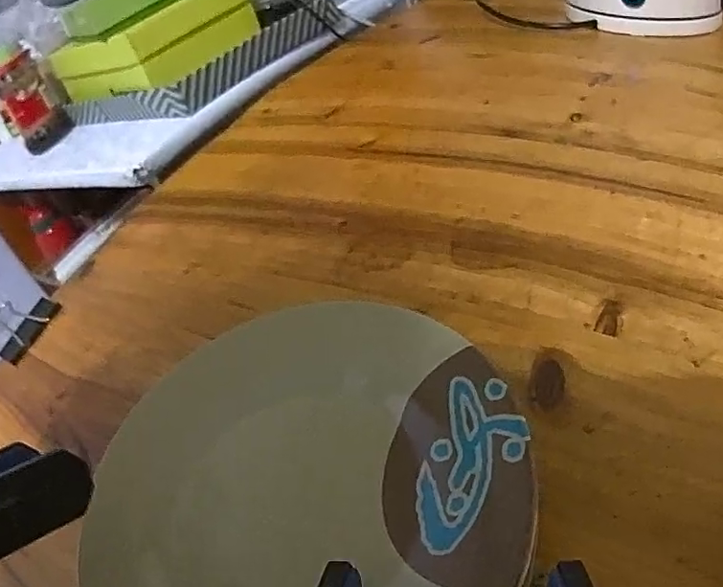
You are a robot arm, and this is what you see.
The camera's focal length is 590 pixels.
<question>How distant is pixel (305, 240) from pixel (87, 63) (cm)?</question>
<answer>I'd say 47.5 centimeters.</answer>
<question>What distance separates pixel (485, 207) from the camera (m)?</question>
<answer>Around 0.283 meters.</answer>
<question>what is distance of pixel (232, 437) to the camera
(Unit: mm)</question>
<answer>Close to 194 millimeters.</answer>
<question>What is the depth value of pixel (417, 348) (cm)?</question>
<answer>About 18.5 centimeters.</answer>
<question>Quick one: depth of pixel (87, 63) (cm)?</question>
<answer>About 59.1 centimeters from the camera.</answer>
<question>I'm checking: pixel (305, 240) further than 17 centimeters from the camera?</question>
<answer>yes</answer>
